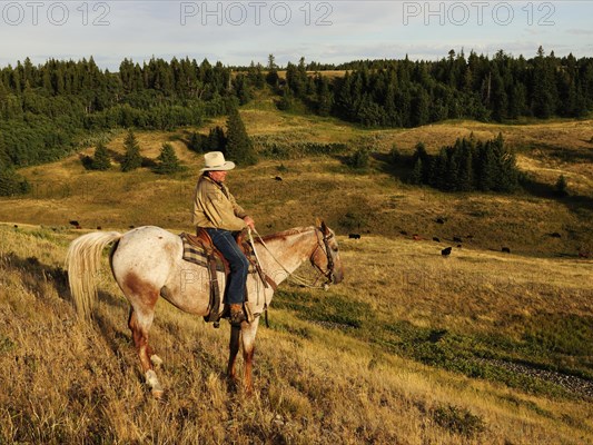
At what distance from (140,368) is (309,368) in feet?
11.3

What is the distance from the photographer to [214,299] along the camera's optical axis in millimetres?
6759

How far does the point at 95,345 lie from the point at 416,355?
12.4 metres

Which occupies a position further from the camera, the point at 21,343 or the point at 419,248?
the point at 419,248

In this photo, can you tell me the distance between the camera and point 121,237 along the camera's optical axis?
6560 millimetres

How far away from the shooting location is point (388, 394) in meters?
8.13

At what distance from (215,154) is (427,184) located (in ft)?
219

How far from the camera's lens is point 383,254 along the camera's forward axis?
3685 cm

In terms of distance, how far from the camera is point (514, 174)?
215ft

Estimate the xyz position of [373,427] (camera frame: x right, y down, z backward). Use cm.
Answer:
(107, 287, -594)

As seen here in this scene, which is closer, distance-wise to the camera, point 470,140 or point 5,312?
point 5,312

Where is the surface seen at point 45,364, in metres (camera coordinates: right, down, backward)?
(-3.32, 1.87, -5.55)

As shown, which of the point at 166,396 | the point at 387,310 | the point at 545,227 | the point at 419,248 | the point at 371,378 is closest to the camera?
the point at 166,396

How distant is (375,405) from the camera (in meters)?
7.20

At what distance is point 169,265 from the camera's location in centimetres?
652

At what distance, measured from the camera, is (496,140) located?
68.9m

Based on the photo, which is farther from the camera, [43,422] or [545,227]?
[545,227]

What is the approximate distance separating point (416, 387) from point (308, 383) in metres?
3.45

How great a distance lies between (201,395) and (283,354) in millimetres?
3775

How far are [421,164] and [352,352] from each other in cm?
6158

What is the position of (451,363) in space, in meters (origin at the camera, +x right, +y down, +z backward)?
(5.50, 5.01, -15.20)

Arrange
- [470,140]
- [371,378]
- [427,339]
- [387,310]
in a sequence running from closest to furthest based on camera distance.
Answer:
[371,378] < [427,339] < [387,310] < [470,140]

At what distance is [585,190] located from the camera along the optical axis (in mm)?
62073
